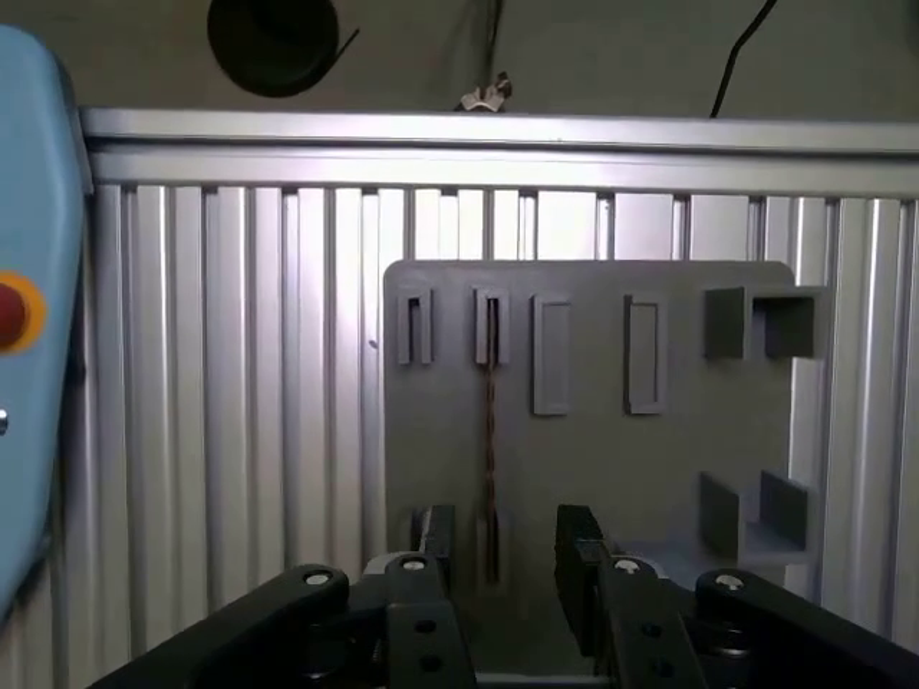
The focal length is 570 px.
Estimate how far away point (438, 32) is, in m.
1.06
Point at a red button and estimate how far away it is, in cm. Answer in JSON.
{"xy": [10, 300], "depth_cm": 23.8}
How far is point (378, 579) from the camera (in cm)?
11.5
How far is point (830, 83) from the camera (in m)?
1.08
